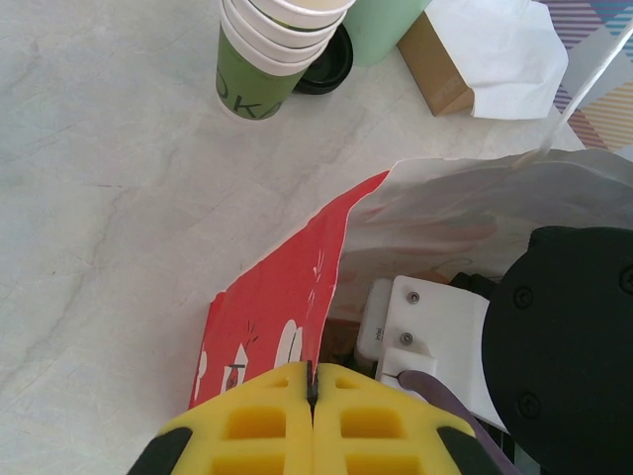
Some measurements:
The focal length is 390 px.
Give the 3D distance separating point <286, 116> and point <604, 394>. Answer: ~36cm.
Please tell me the depth of point <339, 188> as seen from the camera. Answer: ~40cm.
Quick one: depth of point <249, 179>? Answer: ~37cm.
If you measured straight from point <338, 165> to point <571, 15> with a ruler, what would you get? Answer: ~47cm.
What distance is point <571, 15> from the camera at? Answer: ~57cm.
Need depth of point <286, 116> from the camera. Answer: ~40cm.
